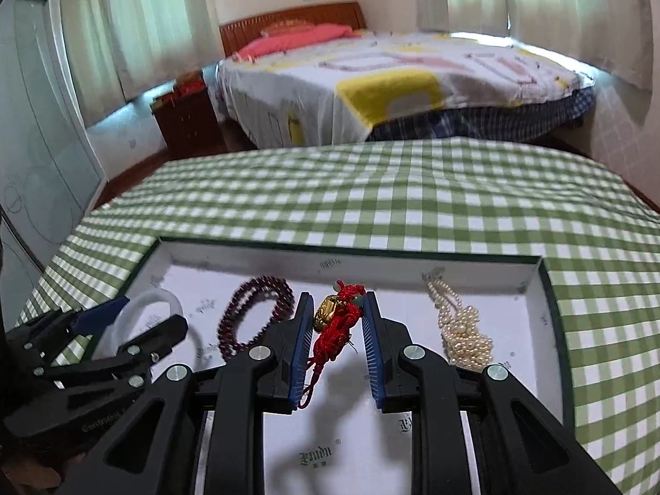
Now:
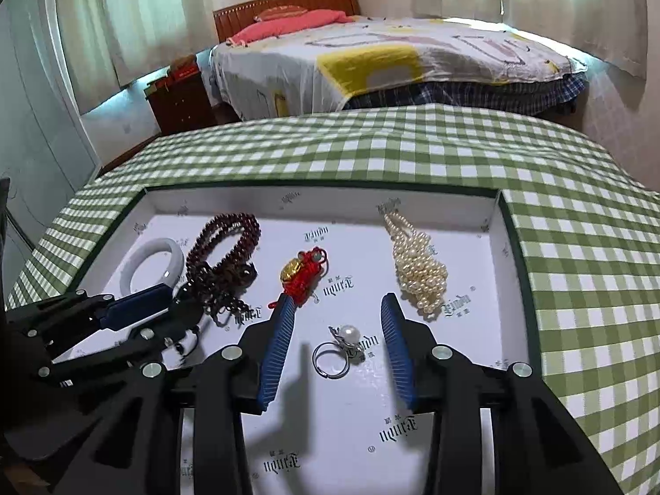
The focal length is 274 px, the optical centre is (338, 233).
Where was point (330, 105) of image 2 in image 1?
[351, 136]
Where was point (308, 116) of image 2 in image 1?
[330, 149]
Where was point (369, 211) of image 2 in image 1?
[412, 278]
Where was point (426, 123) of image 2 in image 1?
[453, 160]
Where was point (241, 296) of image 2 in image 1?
hidden
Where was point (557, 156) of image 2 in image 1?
[582, 197]
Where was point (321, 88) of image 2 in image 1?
[342, 117]
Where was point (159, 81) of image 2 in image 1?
[165, 96]
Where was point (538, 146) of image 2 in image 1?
[562, 183]
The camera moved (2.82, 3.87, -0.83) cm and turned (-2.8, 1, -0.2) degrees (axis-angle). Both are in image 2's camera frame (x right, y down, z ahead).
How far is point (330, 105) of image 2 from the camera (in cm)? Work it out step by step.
In image 1: (351, 136)
Lens distortion: too large to triangulate
Depth ≈ 42.8 cm
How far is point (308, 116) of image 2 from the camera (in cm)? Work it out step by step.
In image 1: (330, 149)
Lens distortion: too large to triangulate
Depth ≈ 39.5 cm
